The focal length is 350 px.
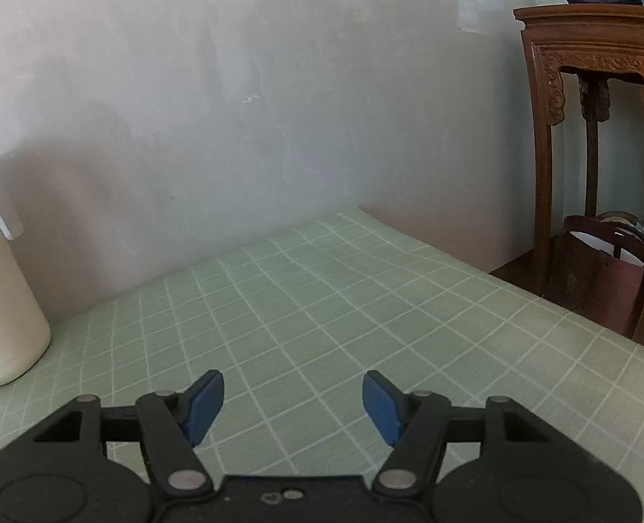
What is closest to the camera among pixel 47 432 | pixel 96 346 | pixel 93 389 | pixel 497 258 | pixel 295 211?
pixel 47 432

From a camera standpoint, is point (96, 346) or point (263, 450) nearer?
point (263, 450)

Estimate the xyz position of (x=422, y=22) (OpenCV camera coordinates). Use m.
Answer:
(0.196, -0.451, 0.544)

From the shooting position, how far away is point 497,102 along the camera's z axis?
2.216 ft

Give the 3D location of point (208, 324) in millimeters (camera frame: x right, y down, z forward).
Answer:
(-111, 61, 334)

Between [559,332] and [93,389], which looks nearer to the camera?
[559,332]

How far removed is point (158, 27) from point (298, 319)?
431mm

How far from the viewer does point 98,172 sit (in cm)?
40.0

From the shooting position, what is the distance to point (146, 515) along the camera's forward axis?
4.0 cm

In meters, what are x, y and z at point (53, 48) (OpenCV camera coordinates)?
(-0.348, -0.303, 0.314)

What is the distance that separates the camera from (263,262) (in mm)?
437

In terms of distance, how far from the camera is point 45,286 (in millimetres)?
399

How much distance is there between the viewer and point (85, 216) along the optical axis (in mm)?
406

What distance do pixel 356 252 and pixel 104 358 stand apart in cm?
30.5

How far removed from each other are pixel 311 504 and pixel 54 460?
5.0cm

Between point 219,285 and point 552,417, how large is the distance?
35.6 centimetres

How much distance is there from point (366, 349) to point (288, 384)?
0.06m

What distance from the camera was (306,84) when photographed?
0.49 m

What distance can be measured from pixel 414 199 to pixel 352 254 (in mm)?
282

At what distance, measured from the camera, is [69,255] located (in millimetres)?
408

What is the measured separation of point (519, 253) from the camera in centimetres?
85.9

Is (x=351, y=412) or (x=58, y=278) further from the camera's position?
(x=58, y=278)

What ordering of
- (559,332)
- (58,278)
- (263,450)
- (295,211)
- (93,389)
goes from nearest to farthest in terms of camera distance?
(263,450), (559,332), (93,389), (58,278), (295,211)
